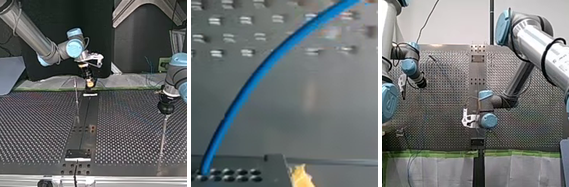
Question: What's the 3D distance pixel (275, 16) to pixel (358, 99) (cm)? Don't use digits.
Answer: seven centimetres

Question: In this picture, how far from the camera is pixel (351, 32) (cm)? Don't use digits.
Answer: twenty-seven centimetres

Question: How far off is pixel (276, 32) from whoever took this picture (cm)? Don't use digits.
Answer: twenty-eight centimetres

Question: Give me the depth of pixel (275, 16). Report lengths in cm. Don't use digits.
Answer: twenty-seven centimetres

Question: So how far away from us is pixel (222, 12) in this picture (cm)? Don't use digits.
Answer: twenty-eight centimetres

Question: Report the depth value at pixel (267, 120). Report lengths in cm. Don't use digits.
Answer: twenty-eight centimetres

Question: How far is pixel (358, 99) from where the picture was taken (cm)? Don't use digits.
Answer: twenty-eight centimetres

